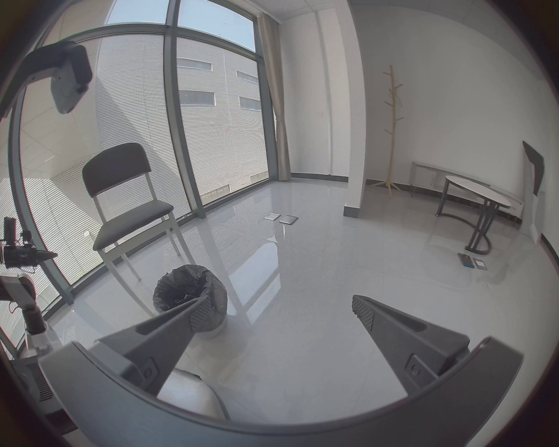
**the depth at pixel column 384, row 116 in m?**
1.41 metres.

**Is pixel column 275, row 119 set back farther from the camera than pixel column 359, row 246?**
Yes.

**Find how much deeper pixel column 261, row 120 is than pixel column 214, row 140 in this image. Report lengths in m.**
0.53 metres.

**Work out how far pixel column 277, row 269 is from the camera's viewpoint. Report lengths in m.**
0.81 metres.

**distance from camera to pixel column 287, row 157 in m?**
2.28 metres.

